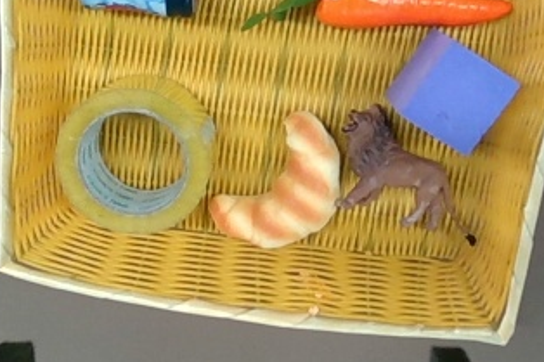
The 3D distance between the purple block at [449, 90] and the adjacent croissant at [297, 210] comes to 0.143 meters.
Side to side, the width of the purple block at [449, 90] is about 0.073 meters.
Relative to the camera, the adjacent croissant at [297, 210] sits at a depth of 0.504 meters.
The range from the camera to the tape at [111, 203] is 0.494 meters.
